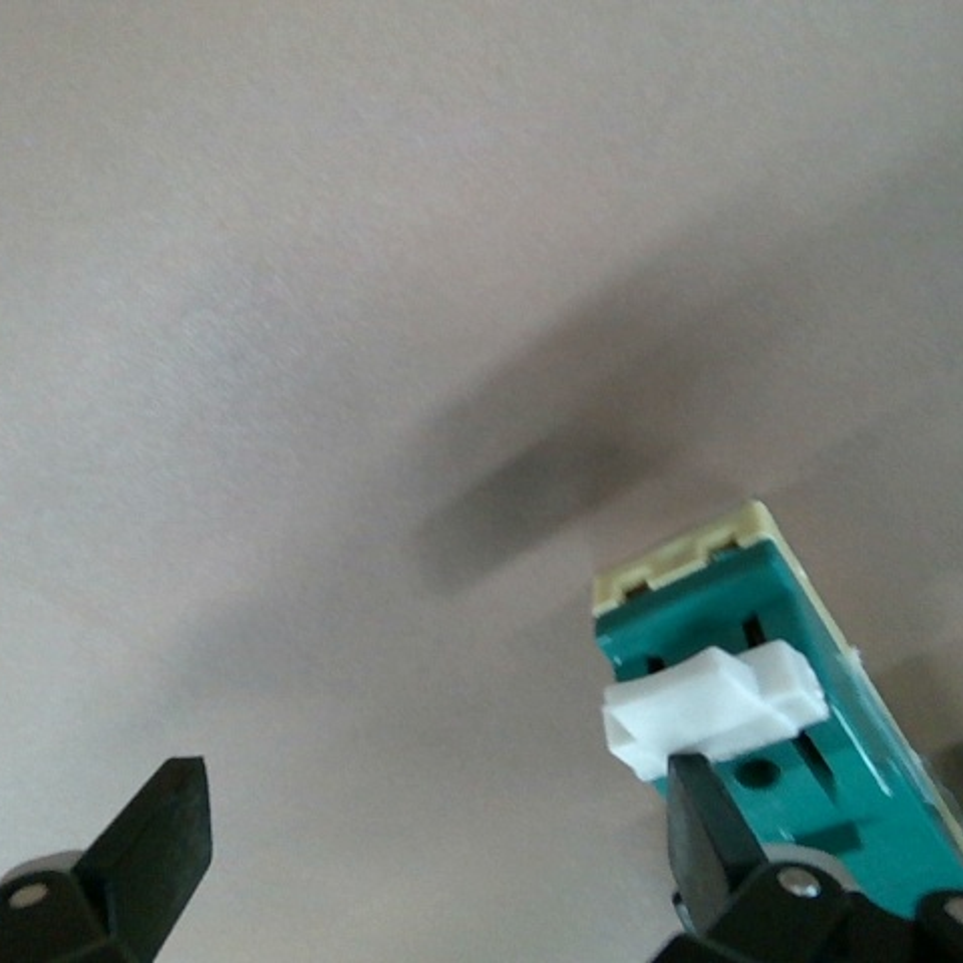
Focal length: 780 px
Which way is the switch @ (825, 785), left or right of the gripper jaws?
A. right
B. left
A
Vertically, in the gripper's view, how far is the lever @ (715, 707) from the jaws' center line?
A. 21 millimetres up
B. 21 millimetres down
A
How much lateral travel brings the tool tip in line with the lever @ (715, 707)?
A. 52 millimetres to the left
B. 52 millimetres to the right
B
